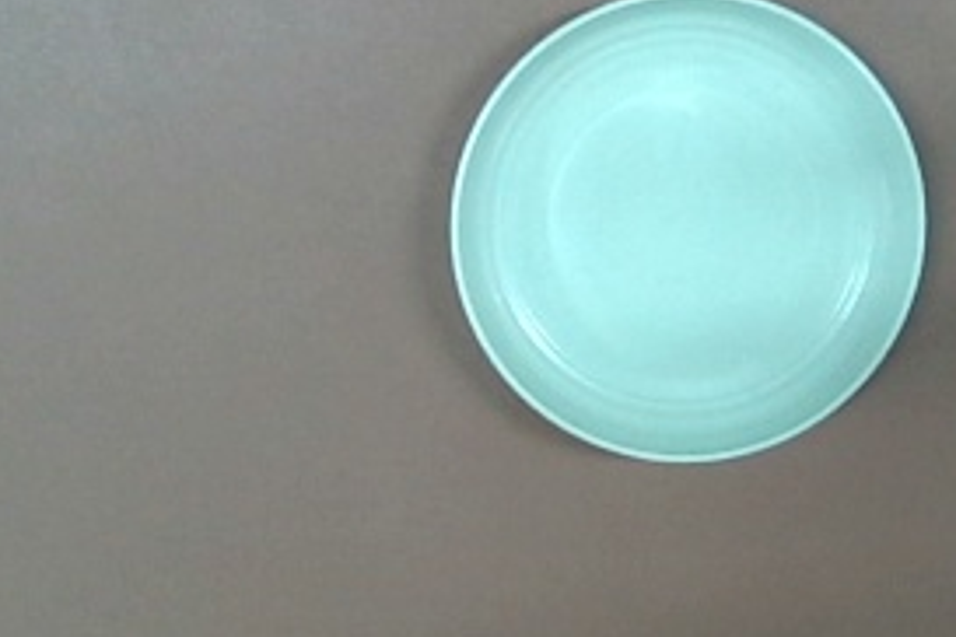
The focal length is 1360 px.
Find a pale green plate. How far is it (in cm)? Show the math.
Pixel: (688, 201)
Edges: (453, 225), (922, 225)
Apparent span = 922 − 453 = 469 px
Physical span ≈ 18.0 cm
Distance = focal length × physical span / apparent span = 1360 × 18.0 / 469 = 52.2 cm
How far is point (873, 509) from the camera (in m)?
0.554
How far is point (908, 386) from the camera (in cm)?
54.6
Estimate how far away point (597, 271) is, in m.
0.538
